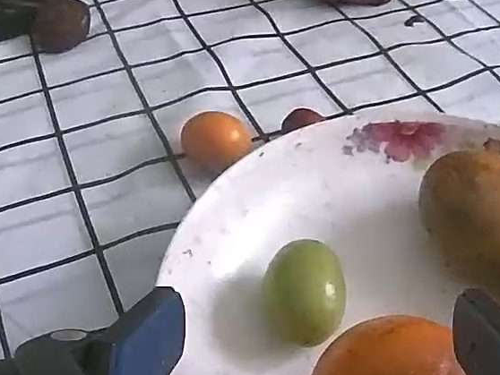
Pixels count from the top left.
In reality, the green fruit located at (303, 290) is 2.8 centimeters wide.
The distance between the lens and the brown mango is 23.7 centimeters.
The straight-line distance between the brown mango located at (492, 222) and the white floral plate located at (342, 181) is 7.0 centimeters.
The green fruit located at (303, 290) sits 21.7 centimeters from the camera.
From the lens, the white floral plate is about 27.9 centimeters away.
